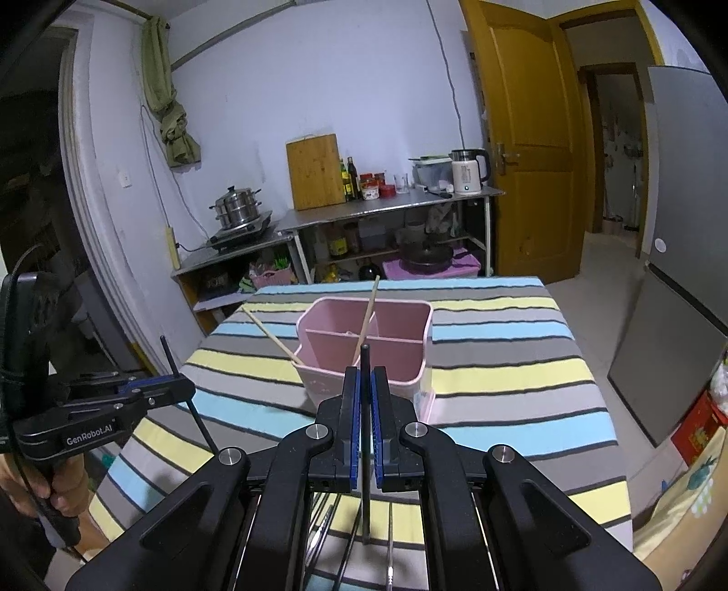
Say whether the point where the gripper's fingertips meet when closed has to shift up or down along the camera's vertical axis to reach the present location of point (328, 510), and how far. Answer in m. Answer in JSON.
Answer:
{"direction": "down", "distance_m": 0.184}

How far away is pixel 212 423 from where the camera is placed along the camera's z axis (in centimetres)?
36.5

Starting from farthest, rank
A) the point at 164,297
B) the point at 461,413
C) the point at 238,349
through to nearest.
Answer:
the point at 164,297, the point at 238,349, the point at 461,413

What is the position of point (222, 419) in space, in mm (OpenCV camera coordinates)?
(-216, 177, 370)

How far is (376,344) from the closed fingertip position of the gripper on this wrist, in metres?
0.165

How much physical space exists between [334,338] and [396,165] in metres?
1.556

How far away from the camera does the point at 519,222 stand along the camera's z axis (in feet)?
4.730

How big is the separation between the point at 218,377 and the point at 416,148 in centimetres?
163.8

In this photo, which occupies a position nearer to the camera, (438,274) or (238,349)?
(238,349)

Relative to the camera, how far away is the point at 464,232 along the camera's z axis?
1.649 meters

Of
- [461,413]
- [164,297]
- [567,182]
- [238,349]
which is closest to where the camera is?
[461,413]

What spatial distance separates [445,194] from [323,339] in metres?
1.179

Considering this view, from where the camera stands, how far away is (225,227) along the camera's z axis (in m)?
1.352

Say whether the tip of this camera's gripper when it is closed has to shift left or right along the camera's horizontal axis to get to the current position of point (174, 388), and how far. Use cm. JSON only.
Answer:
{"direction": "left", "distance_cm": 13.4}

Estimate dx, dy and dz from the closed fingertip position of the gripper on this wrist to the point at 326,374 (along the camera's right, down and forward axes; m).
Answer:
(-0.037, 0.034, 0.150)

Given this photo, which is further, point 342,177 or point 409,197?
point 342,177

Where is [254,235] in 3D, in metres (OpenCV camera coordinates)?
(-0.542, -0.351, 1.306)

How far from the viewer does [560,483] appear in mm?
193

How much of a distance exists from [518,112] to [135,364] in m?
2.880

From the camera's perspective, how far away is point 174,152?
1.234 m

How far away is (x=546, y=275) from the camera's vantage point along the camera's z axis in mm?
1663

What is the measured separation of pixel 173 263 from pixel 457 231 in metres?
1.686

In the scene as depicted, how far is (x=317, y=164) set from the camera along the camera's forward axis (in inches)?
58.29

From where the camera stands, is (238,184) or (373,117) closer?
(373,117)

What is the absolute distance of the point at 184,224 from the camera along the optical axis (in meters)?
1.422

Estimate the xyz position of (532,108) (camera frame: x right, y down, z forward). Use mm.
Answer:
(975, -1131, 1084)
